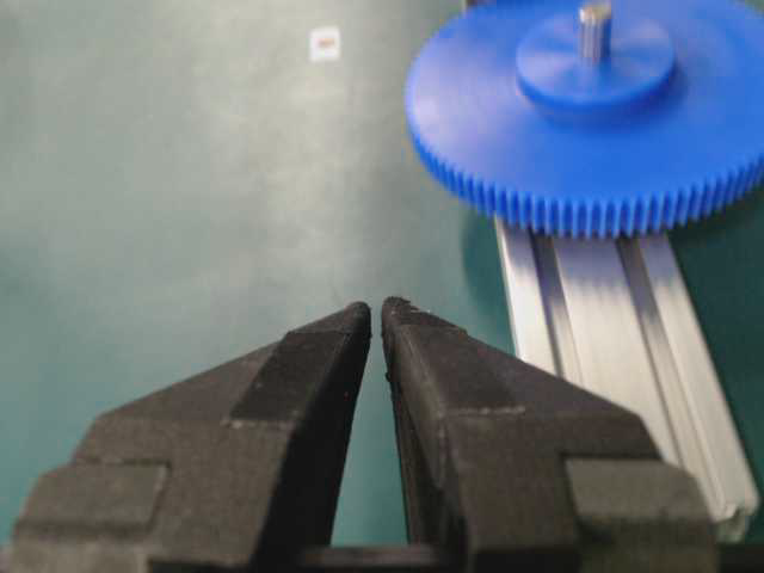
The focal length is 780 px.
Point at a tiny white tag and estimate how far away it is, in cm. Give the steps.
Pixel: (325, 38)
Opposite edges: (309, 44), (340, 44)
Apparent size = 340 - 309 = 31 px
Physical size ≈ 1.9 cm
Depth = focal length × physical size / apparent size = 780 × 1.9 / 31 = 47.8 cm
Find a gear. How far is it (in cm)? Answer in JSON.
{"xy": [642, 140], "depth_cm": 28.1}
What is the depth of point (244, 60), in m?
0.458
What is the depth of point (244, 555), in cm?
7.7
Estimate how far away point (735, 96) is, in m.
0.289
